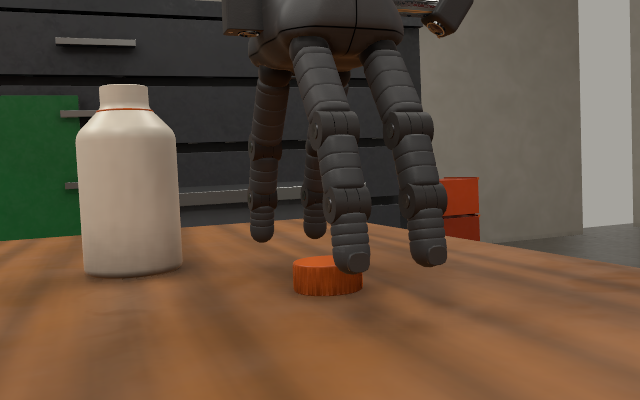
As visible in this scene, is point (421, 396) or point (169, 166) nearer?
point (421, 396)

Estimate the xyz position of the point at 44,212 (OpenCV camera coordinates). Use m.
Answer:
(-1.260, 0.057, 2.751)

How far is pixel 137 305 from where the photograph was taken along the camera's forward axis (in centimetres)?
31.2

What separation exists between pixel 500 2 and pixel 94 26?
16.301ft

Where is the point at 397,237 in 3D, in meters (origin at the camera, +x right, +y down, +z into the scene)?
(0.071, 0.034, 0.552)

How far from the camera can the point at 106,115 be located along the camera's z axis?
0.395 metres

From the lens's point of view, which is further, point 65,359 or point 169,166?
point 169,166

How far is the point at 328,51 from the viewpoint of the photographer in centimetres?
28.2

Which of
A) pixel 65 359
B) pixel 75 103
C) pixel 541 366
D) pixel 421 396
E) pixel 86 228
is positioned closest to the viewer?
pixel 421 396

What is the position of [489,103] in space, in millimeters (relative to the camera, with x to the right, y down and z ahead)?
(1843, -1049, 6540)

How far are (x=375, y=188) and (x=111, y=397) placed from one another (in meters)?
3.218

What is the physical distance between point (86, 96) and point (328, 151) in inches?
111.99

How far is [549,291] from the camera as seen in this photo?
0.990 feet

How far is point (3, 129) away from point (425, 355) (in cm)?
288.8

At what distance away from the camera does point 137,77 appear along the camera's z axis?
9.718ft

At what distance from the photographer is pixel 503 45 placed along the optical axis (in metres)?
6.578

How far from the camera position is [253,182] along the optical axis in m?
0.377

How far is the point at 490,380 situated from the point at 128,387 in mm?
113

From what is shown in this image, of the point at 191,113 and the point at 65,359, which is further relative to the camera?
the point at 191,113

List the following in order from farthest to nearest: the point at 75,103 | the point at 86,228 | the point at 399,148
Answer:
the point at 75,103
the point at 86,228
the point at 399,148

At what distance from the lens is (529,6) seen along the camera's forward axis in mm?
6680

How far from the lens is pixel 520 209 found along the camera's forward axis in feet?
22.090

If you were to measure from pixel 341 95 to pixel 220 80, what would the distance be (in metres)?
2.949
